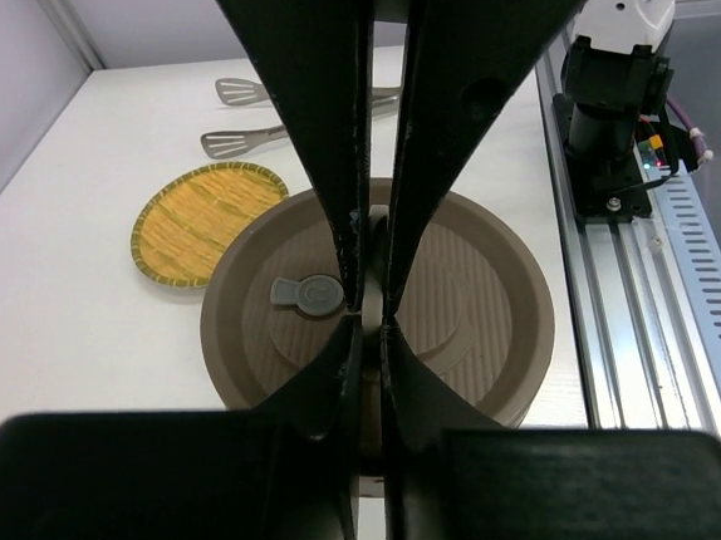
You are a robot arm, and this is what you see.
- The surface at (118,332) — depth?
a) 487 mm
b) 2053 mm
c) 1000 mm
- a) 487 mm
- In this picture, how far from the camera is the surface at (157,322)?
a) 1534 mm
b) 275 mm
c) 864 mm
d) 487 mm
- d) 487 mm
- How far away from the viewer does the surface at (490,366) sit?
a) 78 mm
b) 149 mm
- b) 149 mm
